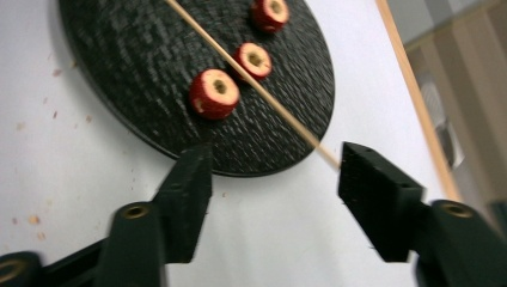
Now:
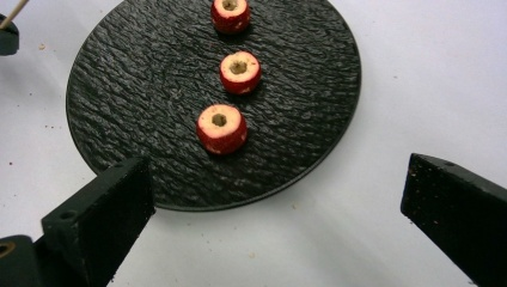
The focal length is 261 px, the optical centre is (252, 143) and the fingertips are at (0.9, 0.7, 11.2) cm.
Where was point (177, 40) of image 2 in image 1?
out of view
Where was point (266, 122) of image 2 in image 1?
[245, 116]
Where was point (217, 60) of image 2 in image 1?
[235, 37]
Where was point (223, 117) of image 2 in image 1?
[222, 87]
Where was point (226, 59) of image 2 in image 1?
[250, 45]
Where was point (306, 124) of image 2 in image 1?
[273, 140]
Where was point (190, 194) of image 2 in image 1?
[155, 128]
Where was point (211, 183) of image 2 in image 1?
[177, 131]
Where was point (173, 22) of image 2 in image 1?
out of view
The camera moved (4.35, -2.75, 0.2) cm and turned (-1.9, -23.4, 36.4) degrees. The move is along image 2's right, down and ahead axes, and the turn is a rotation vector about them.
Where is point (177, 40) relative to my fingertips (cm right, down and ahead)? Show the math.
In image 1: out of view, so can't triangulate
Estimated depth ≈ 21.2 cm
Right of the camera = (x - centre x) × depth / focal length = (177 - 252) × 21.2 / 261 = -6.1 cm
Down from the camera = (y - centre y) × depth / focal length = (40 - 143) × 21.2 / 261 = -8.4 cm
Offset = (right, down, depth) - fingertips = (-6.1, -8.4, 21.2) - (0.9, 0.7, 11.2) = (-7.0, -9.1, 10.0) cm
Between the fingers? no
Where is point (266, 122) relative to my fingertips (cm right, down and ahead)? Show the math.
In image 1: (245, 116)
Lens distortion: small
Without the rotation = (245, 116) rotated by (1.9, 23.4, -36.4) degrees = (330, 81)
Parallax in x = 330 - 266 = 64 px
Pixels from centre = 330 - 252 = 78 px
Depth = (focal length × move right - pixels from centre × move ahead) / parallax = (261 × 4.35 - 78 × 0.2) / 64 = (1135.35 - 15.6) / 64 = 1119.75 / 64 = 17.5 cm
Right of the camera = (x - centre x) × depth / focal length = (266 - 252) × 17.5 / 261 = 0.9 cm
Down from the camera = (y - centre y) × depth / focal length = (122 - 143) × 17.5 / 261 = -1.4 cm
Offset = (right, down, depth) - fingertips = (0.9, -1.4, 17.5) - (0.9, 0.7, 11.2) = (0.0, -2.1, 6.3) cm
Between the fingers? no
